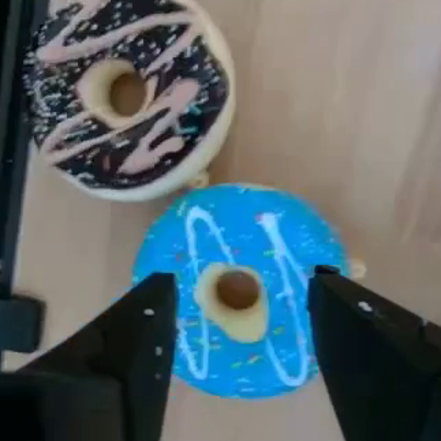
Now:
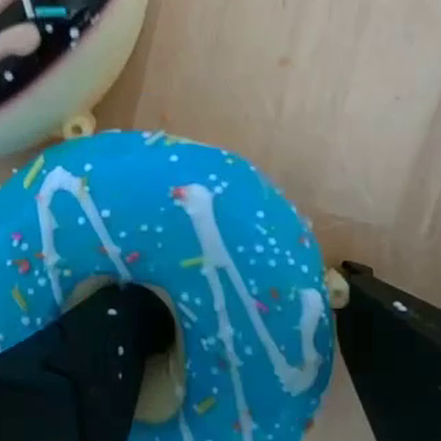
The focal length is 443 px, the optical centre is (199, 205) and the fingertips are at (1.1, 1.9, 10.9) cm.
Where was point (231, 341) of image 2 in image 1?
[291, 295]
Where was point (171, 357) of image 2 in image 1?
[257, 306]
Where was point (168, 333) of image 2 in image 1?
[255, 294]
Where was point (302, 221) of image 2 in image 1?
[329, 228]
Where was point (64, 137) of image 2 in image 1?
[191, 186]
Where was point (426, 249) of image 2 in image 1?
[414, 241]
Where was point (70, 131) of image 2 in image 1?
[195, 183]
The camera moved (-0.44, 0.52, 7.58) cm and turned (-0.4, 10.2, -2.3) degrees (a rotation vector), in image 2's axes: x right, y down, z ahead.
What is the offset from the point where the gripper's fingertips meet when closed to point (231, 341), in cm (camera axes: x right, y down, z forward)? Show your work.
Match in image 1: (291, 295)
Lens distortion: small
Without the rotation = (291, 295) rotated by (0.4, -10.2, 2.3) degrees = (207, 292)
Shift in y = 292 - 341 = -49 px
Pixels from centre = 292 - 205 = 87 px
Depth = (focal length * move down - pixels from centre * move ahead) / shift = (443 * 0.52 - 87 * 7.58) / (-49) = (230.36 - 659.46) / (-49) = -429.1 / (-49) = 8.8 cm
Right of the camera = (x - centre x) * depth / focal length = (231 - 199) * 8.8 / 443 = 0.6 cm
Down from the camera = (y - centre y) * depth / focal length = (341 - 205) * 8.8 / 443 = 2.7 cm
Offset = (right, down, depth) - fingertips = (0.6, 2.7, 8.8) - (1.1, 1.9, 10.9) = (-0.5, 0.8, -2.1) cm
If I closed now, would that point be between the fingertips? yes
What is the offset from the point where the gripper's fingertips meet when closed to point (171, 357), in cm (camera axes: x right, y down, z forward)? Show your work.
Match in image 1: (257, 306)
Lens distortion: small
Without the rotation = (257, 306) rotated by (0.4, -10.2, 2.3) degrees = (174, 303)
Shift in y = 303 - 357 = -54 px
Pixels from centre = 303 - 205 = 98 px
Depth = (focal length * move down - pixels from centre * move ahead) / shift = (443 * 0.52 - 98 * 7.58) / (-54) = (230.36 - 742.84) / (-54) = -512.48 / (-54) = 9.5 cm
Right of the camera = (x - centre x) * depth / focal length = (171 - 199) * 9.5 / 443 = -0.6 cm
Down from the camera = (y - centre y) * depth / focal length = (357 - 205) * 9.5 / 443 = 3.3 cm
Offset = (right, down, depth) - fingertips = (-0.6, 3.3, 9.5) - (1.1, 1.9, 10.9) = (-1.7, 1.4, -1.4) cm
If I closed now, would that point be between the fingertips? yes
